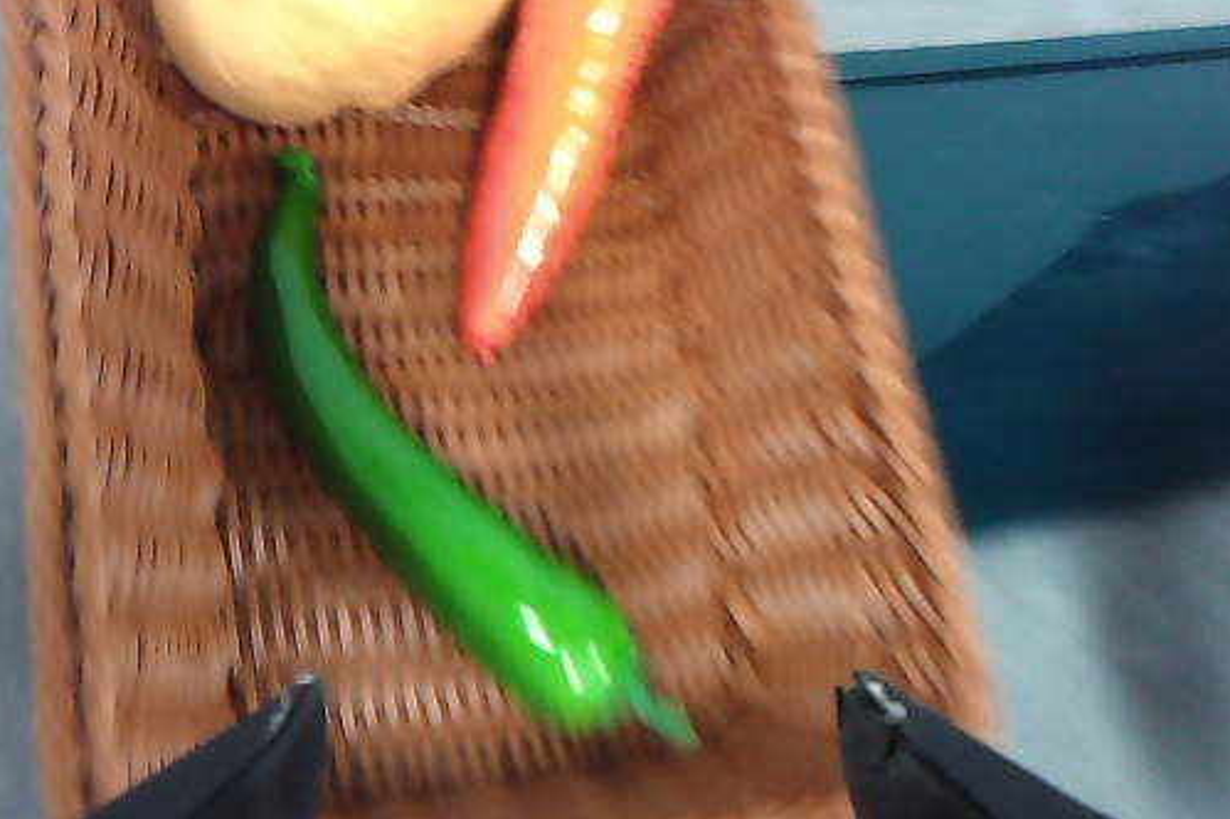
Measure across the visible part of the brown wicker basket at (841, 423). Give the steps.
Physical size ≈ 20.1 cm
Edges: (29, 459), (925, 409)
Size in pixels = sqrt((925 - 29)^2 + (459 - 409)^2) = 897 px
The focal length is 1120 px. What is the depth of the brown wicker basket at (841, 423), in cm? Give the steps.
Depth = focal length * physical size / size in pixels = 1120 * 20.1 / 897 = 25.1 cm
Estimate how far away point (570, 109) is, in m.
0.287
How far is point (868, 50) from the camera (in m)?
0.382
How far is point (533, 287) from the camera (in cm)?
29.3
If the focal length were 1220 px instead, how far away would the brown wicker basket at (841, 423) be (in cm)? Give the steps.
Depth = focal length * physical size / size in pixels = 1220 * 20.1 / 897 = 27.3 cm
